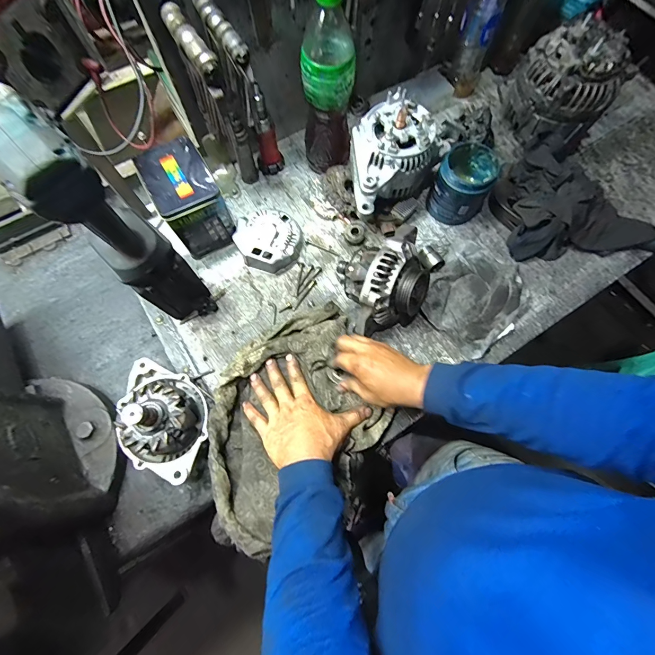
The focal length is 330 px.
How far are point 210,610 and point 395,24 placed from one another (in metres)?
1.692

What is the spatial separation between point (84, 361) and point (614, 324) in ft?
6.573

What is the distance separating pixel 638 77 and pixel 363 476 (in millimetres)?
1332

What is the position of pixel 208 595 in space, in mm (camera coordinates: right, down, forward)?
(-412, 927, 1147)

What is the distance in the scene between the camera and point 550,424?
1.135 ft

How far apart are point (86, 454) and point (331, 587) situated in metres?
0.400

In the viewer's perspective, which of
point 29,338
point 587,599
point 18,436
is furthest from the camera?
point 29,338

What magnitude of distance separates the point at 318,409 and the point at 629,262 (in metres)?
0.609

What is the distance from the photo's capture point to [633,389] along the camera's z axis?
0.305 meters

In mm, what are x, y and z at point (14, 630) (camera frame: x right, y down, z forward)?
(-252, 244, 267)

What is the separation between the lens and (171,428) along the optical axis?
0.434m

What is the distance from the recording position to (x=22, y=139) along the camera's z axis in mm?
244

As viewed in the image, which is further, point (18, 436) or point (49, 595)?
point (18, 436)

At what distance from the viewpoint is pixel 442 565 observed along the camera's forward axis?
27.4 cm

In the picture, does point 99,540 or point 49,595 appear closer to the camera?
point 49,595

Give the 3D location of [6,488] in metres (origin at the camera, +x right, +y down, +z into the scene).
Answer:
(-0.330, 0.166, 0.340)

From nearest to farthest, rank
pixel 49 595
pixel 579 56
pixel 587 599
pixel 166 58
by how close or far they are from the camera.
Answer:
pixel 587 599 → pixel 49 595 → pixel 166 58 → pixel 579 56

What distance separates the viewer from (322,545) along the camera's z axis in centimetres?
32.2

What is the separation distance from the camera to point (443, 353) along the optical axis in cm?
53.7

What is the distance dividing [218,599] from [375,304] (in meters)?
1.283

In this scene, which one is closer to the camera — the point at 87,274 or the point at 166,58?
the point at 166,58

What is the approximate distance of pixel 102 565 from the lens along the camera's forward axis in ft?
1.451

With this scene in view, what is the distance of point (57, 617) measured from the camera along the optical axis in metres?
0.352
